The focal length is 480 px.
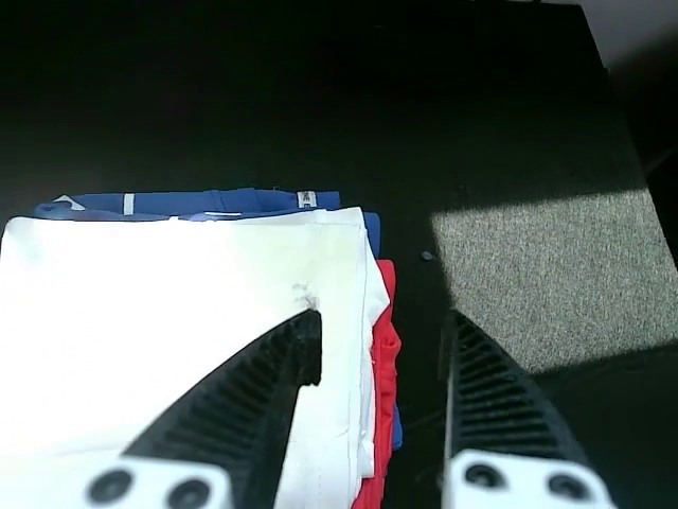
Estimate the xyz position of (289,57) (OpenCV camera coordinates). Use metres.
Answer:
(-0.031, -0.134, 0.340)

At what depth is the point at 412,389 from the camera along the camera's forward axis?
298 mm

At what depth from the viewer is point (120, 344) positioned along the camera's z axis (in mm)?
227

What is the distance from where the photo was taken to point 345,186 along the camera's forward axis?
1.062 ft

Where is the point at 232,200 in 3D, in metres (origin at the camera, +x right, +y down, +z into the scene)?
(-0.060, -0.028, 0.286)

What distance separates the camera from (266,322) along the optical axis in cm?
23.8

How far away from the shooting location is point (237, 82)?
1.065 feet

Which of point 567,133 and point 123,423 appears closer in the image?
point 123,423

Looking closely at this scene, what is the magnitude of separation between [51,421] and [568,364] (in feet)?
1.008

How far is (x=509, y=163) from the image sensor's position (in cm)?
36.1

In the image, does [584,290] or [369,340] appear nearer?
[369,340]

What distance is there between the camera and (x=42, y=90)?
11.41 inches

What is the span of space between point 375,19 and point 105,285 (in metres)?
0.274

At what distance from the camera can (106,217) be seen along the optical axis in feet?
0.824

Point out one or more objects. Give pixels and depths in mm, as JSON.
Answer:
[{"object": "blue shirt", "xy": [213, 202], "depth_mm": 284}, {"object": "white shirt", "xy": [159, 318], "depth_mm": 233}, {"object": "red shirt", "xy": [385, 318], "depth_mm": 252}]

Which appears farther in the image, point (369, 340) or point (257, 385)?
point (369, 340)

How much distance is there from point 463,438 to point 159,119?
0.915 ft

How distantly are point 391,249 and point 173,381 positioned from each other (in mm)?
159
